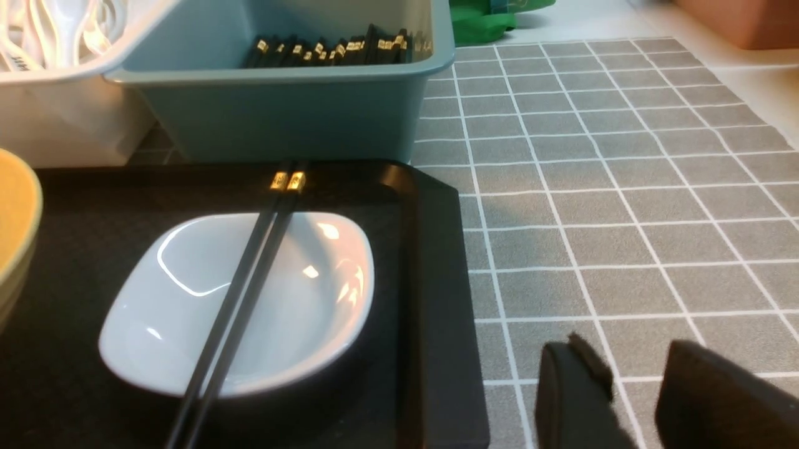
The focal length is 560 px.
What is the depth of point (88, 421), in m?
0.27
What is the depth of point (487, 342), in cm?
30.6
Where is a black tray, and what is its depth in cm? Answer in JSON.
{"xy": [437, 281], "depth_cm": 29.1}
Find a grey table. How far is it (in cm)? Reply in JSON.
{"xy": [624, 188], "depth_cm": 41.3}
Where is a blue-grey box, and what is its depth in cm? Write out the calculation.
Pixel: (281, 118)
Opposite edges: (110, 81), (426, 81)
Apparent size = 426 - 110 = 316 px
Physical size: about 19.8 cm
Depth = focal length * physical size / apparent size = 560 * 19.8 / 316 = 35.1 cm
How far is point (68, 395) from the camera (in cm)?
28.0
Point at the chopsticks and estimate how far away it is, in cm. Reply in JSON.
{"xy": [249, 281], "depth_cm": 29.8}
